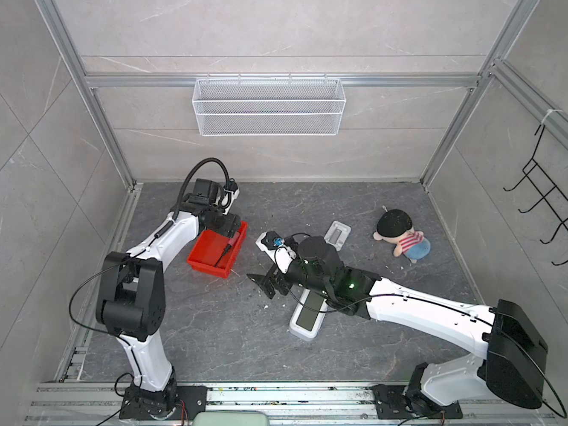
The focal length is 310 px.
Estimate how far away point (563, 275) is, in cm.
71.5
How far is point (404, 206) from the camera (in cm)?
116.7
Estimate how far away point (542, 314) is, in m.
0.73
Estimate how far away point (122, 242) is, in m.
1.06
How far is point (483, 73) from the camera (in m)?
0.92
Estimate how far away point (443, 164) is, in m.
1.18
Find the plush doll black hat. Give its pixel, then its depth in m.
(394, 221), 1.000 m
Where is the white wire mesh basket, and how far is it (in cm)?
(218, 112), 95.9 cm
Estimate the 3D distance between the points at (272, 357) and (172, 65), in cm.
87.0
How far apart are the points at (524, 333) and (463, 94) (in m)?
0.82
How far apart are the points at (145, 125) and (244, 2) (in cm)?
51.7
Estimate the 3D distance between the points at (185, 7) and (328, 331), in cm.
93.9
